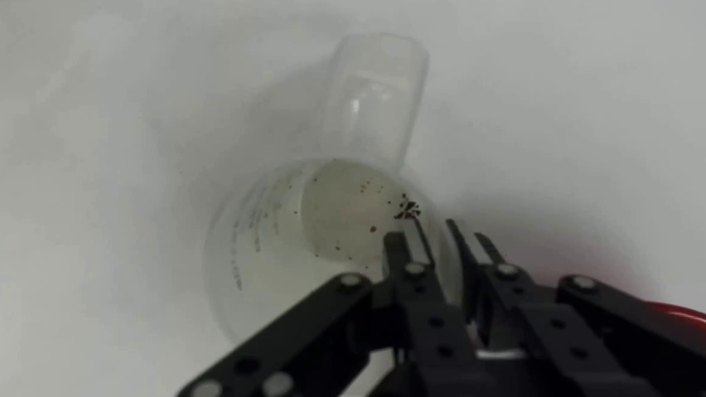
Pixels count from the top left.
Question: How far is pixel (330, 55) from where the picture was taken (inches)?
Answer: 8 inches

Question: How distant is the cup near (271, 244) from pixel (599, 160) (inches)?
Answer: 7 inches

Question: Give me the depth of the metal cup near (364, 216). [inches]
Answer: I don't see a metal cup.

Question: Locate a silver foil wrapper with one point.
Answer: This image doesn't seem to have a silver foil wrapper in it.

